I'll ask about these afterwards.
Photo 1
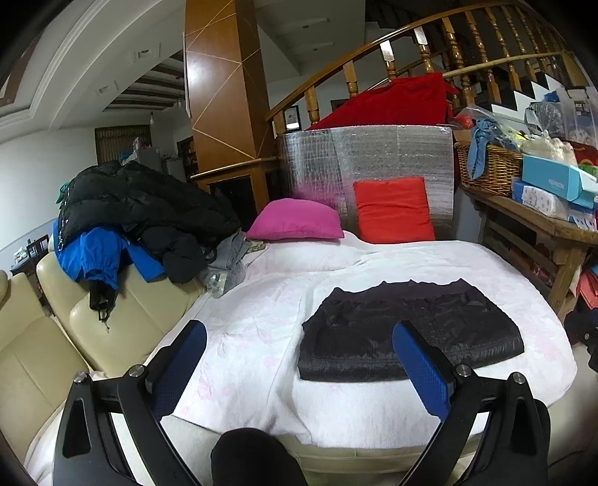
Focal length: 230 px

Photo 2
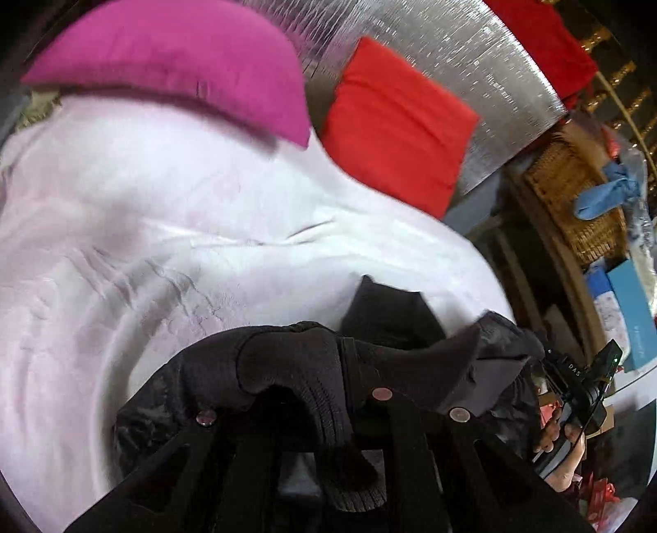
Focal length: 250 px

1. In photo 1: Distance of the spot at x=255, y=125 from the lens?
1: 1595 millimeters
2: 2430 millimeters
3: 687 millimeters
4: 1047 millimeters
4
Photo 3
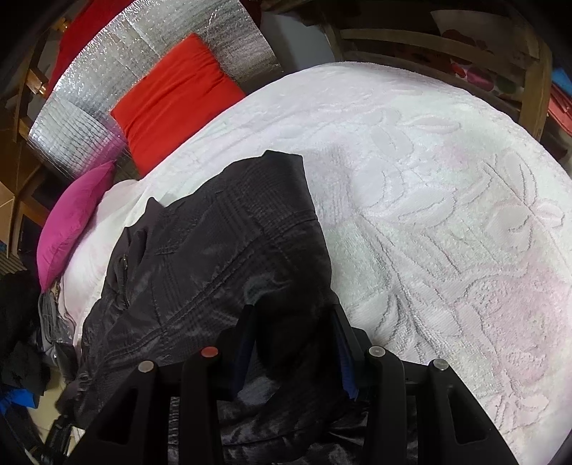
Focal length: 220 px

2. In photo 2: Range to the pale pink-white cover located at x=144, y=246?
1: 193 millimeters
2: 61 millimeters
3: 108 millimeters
1
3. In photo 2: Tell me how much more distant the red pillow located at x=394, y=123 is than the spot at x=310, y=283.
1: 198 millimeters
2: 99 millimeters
1
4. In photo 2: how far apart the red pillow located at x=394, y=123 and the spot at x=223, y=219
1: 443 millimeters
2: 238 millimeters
1
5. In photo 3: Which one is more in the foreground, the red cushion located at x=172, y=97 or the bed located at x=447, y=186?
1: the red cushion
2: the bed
2
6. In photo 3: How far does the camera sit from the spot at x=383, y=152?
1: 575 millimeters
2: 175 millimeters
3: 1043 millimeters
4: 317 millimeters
2
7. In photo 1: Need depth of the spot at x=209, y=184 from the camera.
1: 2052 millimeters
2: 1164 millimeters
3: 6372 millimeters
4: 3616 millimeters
2
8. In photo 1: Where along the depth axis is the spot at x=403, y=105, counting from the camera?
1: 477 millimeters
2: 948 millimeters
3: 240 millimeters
2
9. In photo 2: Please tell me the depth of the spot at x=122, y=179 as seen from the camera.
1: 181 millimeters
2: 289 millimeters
1
